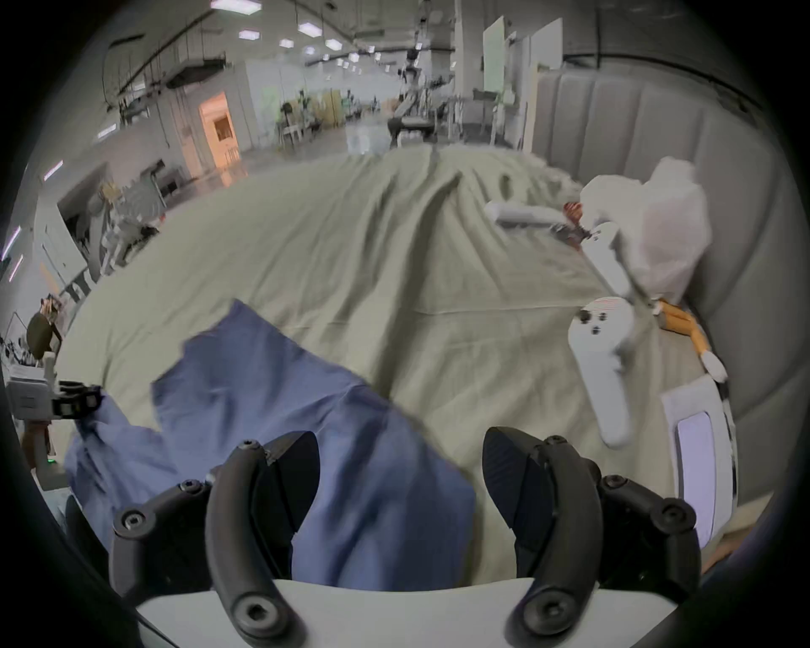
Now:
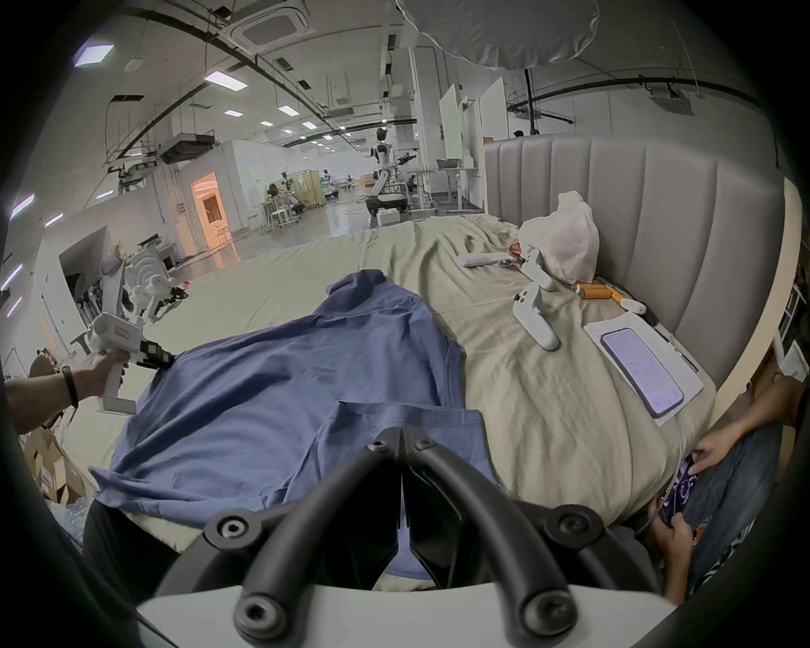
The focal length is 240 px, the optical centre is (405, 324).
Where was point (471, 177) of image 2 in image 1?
[510, 114]
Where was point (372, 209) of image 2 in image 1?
[394, 131]
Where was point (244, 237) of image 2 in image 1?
[253, 156]
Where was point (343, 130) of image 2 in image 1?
[372, 52]
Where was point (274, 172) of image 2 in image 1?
[290, 91]
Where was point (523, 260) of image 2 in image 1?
[586, 232]
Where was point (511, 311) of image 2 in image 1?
[565, 336]
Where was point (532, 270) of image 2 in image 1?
[602, 257]
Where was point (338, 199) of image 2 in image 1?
[360, 120]
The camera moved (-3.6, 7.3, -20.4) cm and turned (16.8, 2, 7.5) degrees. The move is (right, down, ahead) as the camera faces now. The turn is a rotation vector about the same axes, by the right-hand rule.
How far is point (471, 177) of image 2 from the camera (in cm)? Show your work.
Same point in image 1: (510, 114)
Lens distortion: too large to triangulate
Depth ≈ 337.3 cm
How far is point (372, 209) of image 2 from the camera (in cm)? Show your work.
Same point in image 1: (394, 131)
Lens distortion: too large to triangulate
Depth ≈ 373.2 cm
